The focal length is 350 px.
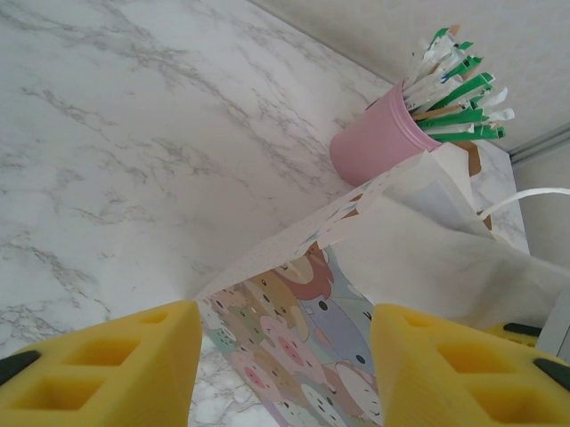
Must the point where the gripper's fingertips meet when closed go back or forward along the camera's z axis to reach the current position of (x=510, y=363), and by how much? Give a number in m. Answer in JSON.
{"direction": "back", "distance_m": 0.033}

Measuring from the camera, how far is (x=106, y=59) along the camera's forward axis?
0.432 metres

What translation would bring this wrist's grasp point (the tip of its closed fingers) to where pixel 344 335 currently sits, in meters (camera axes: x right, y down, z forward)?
(0.032, 0.037, 0.092)

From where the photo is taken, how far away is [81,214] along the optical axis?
14.14 inches

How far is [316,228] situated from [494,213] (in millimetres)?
708

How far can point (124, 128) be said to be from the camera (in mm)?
413

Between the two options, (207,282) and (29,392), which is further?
(207,282)

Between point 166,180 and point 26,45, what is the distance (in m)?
0.214

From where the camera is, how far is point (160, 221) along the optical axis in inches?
15.67

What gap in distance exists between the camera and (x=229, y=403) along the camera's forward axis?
1.208 ft

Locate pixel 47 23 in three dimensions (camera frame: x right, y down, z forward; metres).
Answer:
(-0.281, -0.226, 0.410)

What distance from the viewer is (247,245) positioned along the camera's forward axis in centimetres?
44.1

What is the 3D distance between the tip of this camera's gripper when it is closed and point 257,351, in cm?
22.2

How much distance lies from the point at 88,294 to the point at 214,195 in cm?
17.9

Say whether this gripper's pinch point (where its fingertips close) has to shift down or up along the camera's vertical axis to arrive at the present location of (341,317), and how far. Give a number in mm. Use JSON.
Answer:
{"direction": "down", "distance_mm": 24}

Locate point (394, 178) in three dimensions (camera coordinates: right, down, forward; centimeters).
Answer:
(7.2, -2.2, 22.3)

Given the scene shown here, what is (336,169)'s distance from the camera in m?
0.564

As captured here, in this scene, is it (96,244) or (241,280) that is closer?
(241,280)

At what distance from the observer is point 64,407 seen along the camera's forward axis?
6.1 cm

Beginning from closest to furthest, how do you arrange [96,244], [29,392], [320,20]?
[29,392]
[96,244]
[320,20]

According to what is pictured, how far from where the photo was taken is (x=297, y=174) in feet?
1.713

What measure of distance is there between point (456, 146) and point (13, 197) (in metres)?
0.723

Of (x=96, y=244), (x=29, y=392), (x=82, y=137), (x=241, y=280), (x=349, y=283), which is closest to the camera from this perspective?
(x=29, y=392)

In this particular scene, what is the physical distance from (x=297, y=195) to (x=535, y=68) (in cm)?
58.2

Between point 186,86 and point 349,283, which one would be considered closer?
point 349,283

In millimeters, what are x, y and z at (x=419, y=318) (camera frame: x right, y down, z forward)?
(32, 25, 80)

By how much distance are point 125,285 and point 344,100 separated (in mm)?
482
